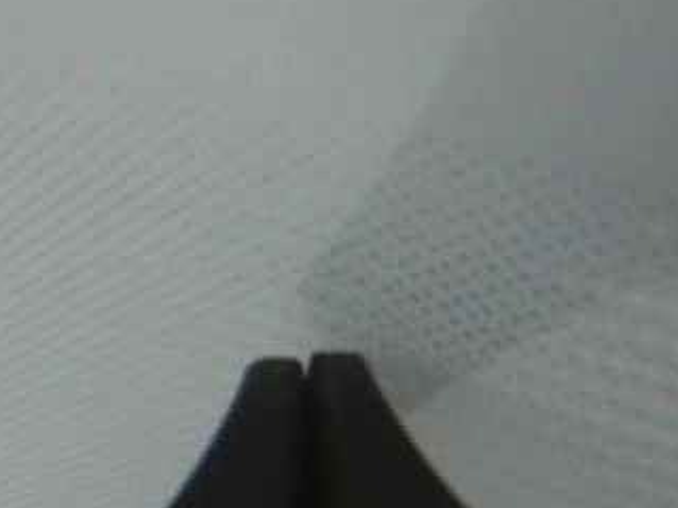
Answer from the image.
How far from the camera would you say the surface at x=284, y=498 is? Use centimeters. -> about 9.1 centimeters
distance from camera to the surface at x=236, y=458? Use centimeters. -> about 9.5 centimeters
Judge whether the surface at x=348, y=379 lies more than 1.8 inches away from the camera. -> yep
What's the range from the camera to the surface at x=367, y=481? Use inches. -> about 3.6 inches
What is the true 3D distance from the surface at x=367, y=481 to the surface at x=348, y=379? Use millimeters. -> about 21 millimeters
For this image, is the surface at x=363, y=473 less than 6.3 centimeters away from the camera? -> nope
